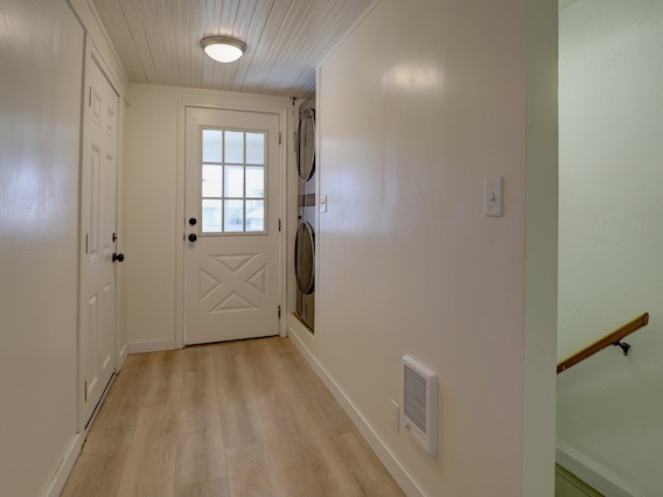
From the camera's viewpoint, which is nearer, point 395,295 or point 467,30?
point 467,30

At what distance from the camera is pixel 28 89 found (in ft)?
4.06

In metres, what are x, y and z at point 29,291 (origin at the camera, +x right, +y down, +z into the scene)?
(-1.07, 0.15, 1.27)

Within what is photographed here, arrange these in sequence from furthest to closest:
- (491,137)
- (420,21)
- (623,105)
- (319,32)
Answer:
(319,32) → (623,105) → (420,21) → (491,137)

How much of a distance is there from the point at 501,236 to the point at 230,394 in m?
2.07

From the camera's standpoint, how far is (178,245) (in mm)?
3311

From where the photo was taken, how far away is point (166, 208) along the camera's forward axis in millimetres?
3253

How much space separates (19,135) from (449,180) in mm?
1485

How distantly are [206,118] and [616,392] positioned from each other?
3536 mm

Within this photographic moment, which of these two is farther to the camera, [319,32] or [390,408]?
[319,32]

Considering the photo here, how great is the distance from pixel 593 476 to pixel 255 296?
2761mm

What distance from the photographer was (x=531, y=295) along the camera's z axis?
1079 mm

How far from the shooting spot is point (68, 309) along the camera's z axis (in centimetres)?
168

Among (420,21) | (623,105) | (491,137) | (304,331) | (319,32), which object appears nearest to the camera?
(491,137)

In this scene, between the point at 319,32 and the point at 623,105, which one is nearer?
the point at 623,105

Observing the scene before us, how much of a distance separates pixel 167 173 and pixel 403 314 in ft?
8.39

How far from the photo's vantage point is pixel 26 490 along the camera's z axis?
1243mm

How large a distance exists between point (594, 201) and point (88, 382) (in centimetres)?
293

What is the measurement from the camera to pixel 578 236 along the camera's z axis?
2110 mm

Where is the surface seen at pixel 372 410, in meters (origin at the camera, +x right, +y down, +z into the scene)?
(0.22, 0.86, 1.98)

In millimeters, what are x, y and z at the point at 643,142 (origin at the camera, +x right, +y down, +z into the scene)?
(1470, -498, 1809)

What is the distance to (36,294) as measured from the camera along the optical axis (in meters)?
1.33

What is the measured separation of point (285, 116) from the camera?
3604mm
